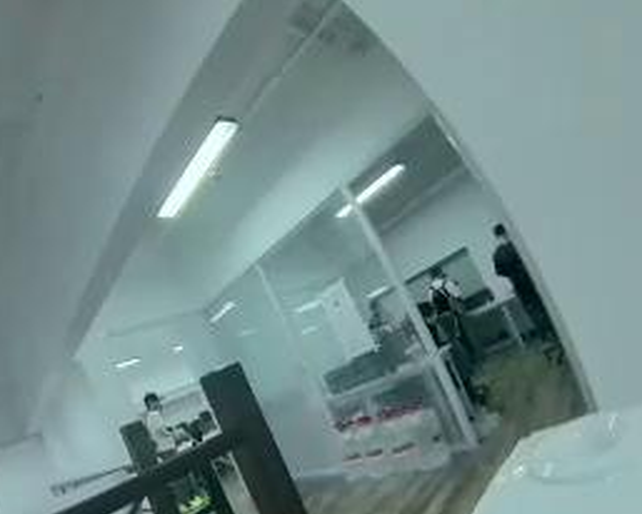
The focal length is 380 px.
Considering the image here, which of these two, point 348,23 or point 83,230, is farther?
point 348,23

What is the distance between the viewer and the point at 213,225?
4.203 meters

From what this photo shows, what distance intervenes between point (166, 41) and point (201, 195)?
3001 mm

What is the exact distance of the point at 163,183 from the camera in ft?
5.397

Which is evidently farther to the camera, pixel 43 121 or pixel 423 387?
pixel 423 387

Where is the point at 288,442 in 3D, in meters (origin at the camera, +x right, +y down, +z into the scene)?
(-0.304, 2.057, 3.857)

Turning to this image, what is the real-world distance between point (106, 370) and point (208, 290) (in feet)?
5.135

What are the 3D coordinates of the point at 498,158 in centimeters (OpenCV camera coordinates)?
(37.0, -21.1, 79.7)

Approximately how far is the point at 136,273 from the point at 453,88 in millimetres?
4081

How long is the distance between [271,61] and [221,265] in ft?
7.560

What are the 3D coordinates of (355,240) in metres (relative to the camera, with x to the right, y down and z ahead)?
(0.302, -0.141, 3.348)

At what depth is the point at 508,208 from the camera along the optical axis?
0.793m

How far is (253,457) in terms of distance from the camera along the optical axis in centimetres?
136.2

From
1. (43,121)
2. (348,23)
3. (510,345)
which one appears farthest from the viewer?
(510,345)

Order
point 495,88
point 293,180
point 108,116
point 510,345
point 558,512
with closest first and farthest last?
point 558,512 < point 495,88 < point 108,116 < point 293,180 < point 510,345

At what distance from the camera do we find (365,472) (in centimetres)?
299.9

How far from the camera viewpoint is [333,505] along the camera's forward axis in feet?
8.637

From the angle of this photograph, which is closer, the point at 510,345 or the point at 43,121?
the point at 43,121

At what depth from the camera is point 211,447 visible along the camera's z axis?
4.152 ft

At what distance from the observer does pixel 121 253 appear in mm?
1948

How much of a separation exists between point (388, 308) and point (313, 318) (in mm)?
785

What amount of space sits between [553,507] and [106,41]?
2.182 m

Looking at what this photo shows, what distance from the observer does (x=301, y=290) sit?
12.265 ft
